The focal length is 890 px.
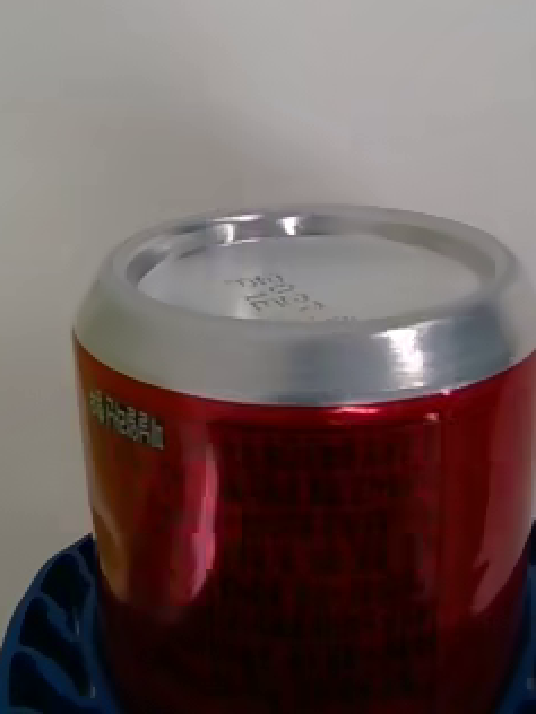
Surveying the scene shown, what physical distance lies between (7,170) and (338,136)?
3.29 inches

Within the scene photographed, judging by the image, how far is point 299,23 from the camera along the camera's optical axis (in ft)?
0.691

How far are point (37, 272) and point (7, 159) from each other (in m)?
0.030

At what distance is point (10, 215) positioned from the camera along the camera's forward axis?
0.222 m

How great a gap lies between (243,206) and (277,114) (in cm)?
2.4

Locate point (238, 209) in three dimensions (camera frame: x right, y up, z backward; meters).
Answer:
(-0.007, 0.036, -0.213)

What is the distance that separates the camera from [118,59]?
0.714 feet

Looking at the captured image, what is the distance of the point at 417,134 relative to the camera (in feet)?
0.677

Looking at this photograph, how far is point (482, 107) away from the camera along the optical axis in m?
0.204

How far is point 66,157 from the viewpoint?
0.721 feet

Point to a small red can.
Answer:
(317, 516)

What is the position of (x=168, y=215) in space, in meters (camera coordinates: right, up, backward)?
(-0.024, 0.035, -0.216)

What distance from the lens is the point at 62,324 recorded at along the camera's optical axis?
0.220 meters

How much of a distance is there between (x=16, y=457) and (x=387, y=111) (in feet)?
0.401

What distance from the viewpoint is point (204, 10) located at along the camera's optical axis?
0.214 meters
